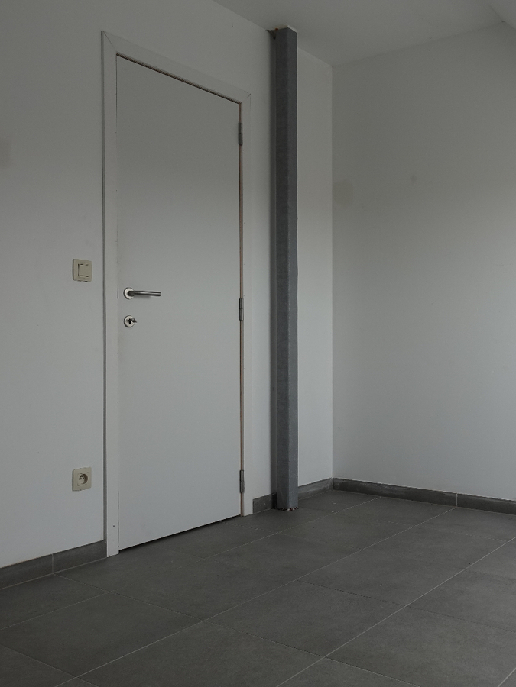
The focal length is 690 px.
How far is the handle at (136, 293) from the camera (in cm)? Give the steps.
Edges: (123, 293), (161, 293)
Real size ≈ 16.1 cm
Size in pixels = 161 − 123 = 38 px
Depth = focal length × real size / size in pixels = 690 × 16.1 / 38 = 292.3 cm
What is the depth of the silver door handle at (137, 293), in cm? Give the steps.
Edges: (123, 293), (161, 293)
Real size ≈ 16.1 cm
Size in pixels = 161 − 123 = 38 px
Depth = focal length × real size / size in pixels = 690 × 16.1 / 38 = 292.3 cm
